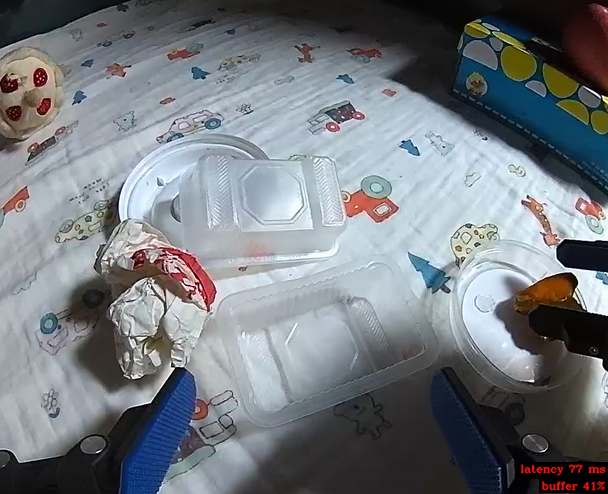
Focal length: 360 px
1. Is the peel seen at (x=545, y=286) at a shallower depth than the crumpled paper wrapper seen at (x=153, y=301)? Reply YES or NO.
NO
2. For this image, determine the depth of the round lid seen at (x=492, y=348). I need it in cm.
17.5 centimeters
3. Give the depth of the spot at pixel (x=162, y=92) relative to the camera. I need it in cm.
29.9 centimeters
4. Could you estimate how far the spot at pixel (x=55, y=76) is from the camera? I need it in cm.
25.0 centimeters
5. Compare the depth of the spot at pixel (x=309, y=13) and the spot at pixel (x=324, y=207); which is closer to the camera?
The spot at pixel (x=324, y=207)
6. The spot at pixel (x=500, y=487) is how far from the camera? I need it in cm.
5.8 centimeters
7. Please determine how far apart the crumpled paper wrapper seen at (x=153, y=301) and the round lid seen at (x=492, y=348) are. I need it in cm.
17.2 centimeters
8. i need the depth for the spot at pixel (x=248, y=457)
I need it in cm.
13.8 centimeters
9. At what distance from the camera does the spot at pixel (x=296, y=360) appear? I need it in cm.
16.7 centimeters
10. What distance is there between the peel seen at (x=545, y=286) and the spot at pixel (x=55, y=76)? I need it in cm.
41.7 centimeters
